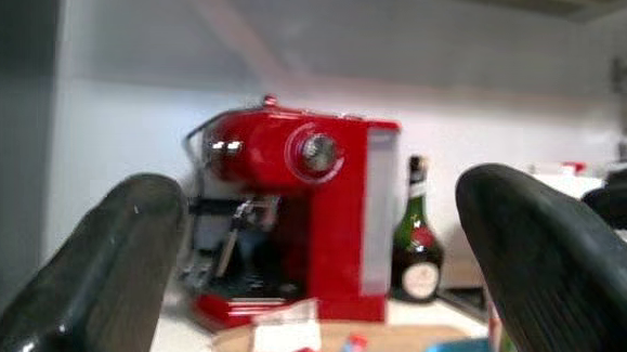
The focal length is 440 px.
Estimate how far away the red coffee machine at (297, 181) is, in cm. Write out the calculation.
Real span ≈ 23.2 cm
Opposite edges: (294, 299), (299, 110)
Span in pixels = √((299 - 294)² + (299 - 110)²) = 189 px
Distance = focal length · real span / span in pixels = 440 · 23.2 / 189 = 54.0 cm
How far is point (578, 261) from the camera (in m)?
0.06
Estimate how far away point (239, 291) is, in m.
0.55
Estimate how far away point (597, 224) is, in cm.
6.7
